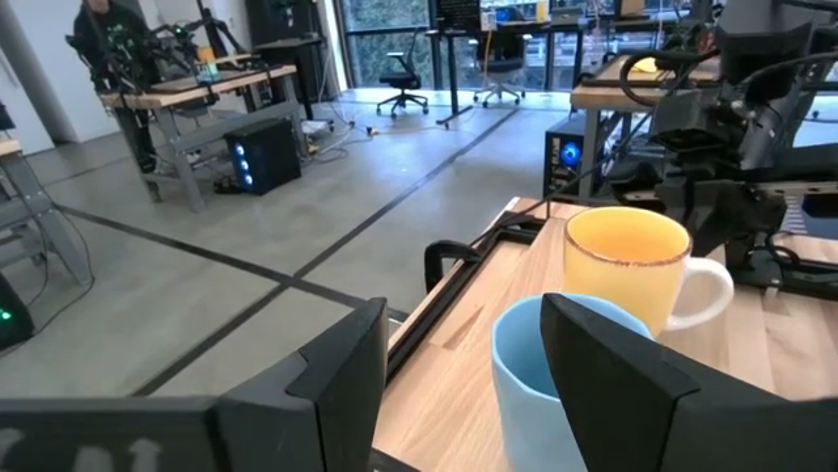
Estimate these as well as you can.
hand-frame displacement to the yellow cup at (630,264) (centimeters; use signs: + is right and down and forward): [+12.7, +5.5, +16.2]
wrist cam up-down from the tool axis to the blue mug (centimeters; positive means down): +12.1
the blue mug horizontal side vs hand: right
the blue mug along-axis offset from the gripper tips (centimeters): 7.6
